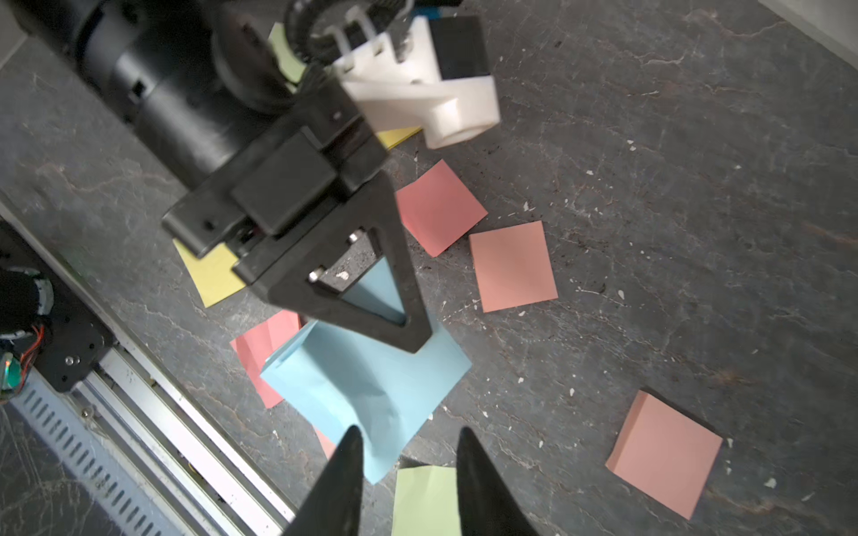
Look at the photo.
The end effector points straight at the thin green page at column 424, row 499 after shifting 0.4in right and 9.2in down.
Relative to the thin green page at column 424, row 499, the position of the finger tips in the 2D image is higher.
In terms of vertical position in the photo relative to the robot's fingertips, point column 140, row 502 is further down.
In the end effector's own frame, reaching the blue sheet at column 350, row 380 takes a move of 1.2in left, 0.8in down and 1.7in forward.
